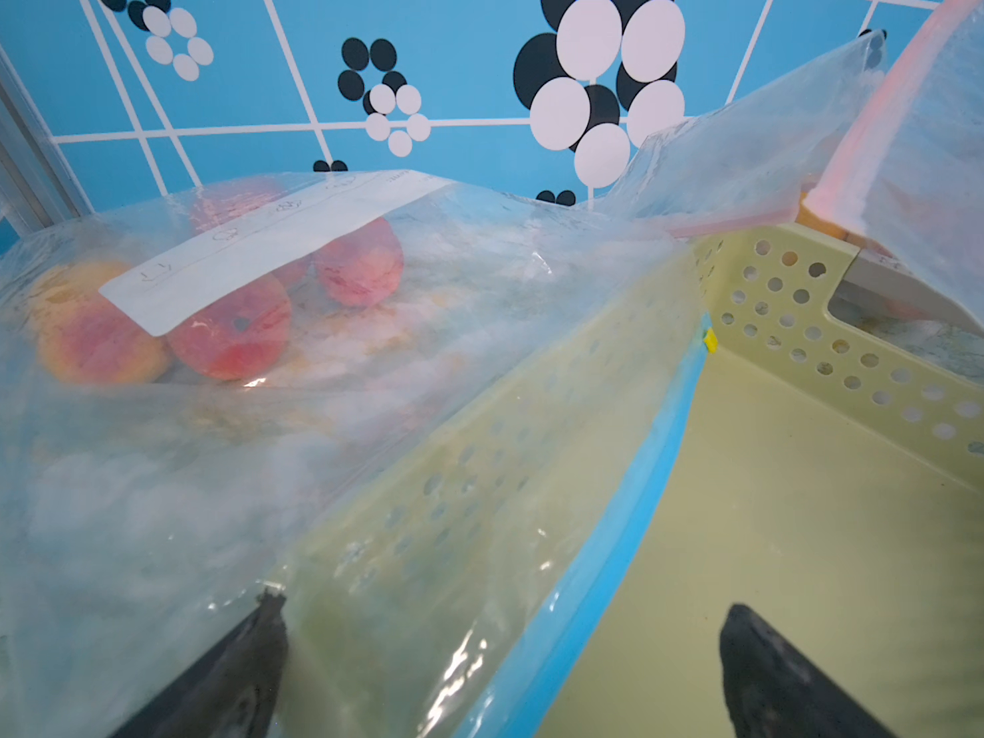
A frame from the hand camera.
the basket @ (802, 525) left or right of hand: right
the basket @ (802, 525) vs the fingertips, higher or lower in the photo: higher
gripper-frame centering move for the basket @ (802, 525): right: 15.1 centimeters / down: 7.3 centimeters
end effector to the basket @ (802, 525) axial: 10.2 centimeters
